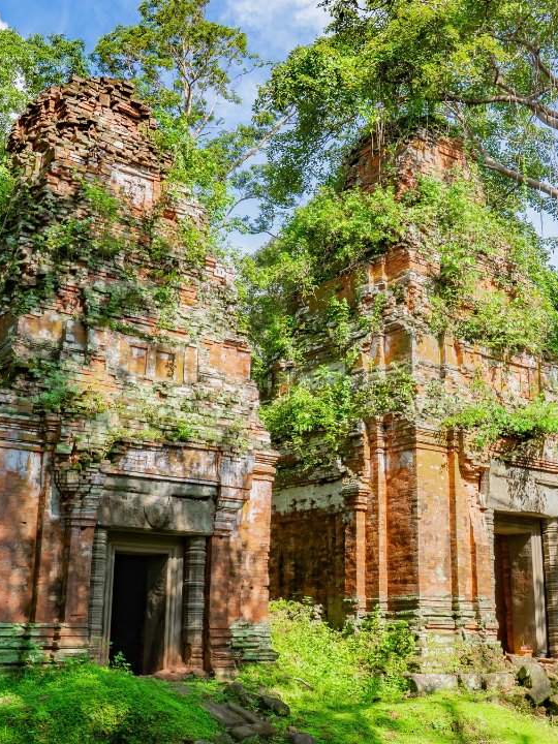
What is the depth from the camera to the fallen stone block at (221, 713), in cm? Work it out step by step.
Edges: (200, 703), (246, 724)
Actual size across the line of sight ≈ 44.2 cm
Apparent size = √((246 - 200)² + (724 - 703)²) = 51 px
Focal length ≈ 860 px
Distance = focal length · actual size / apparent size = 860 · 44.2 / 51 = 745.3 cm
